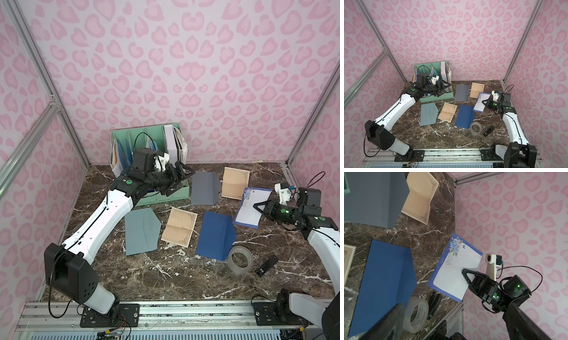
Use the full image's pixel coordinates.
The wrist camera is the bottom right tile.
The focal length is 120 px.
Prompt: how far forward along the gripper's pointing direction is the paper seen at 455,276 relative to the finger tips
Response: Roughly 8.6 inches.

